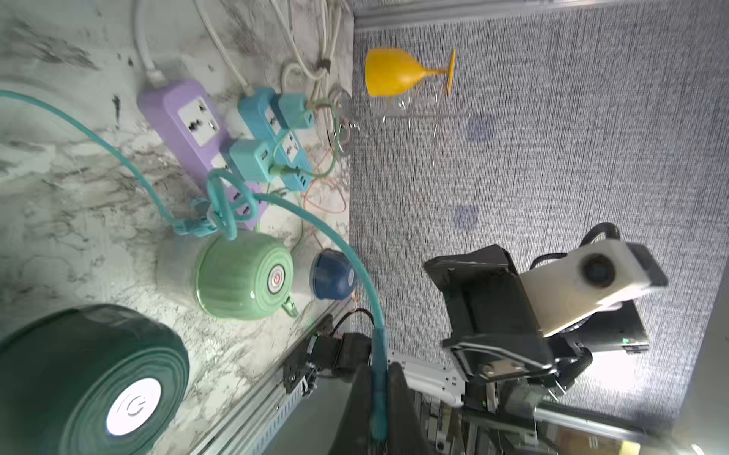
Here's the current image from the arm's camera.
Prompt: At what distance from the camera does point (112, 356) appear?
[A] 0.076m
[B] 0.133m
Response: B

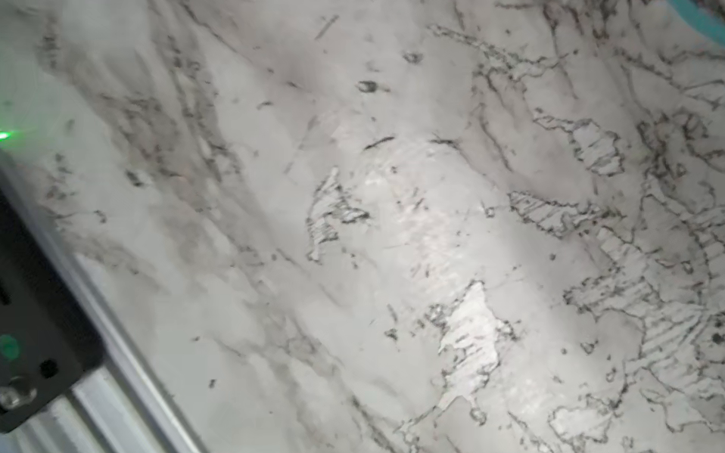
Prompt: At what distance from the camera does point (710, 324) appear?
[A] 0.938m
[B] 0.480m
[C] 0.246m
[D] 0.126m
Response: D

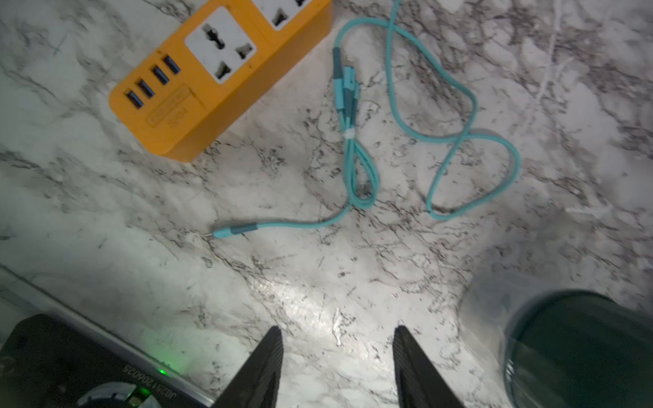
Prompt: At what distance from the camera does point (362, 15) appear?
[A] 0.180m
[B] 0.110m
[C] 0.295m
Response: A

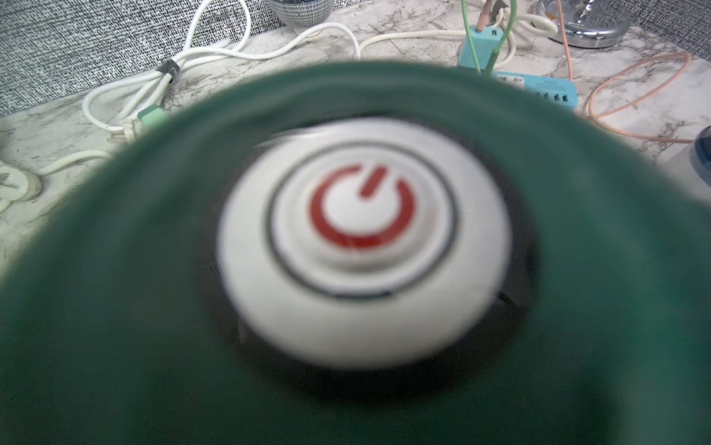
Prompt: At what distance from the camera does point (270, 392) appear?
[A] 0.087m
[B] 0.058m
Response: A

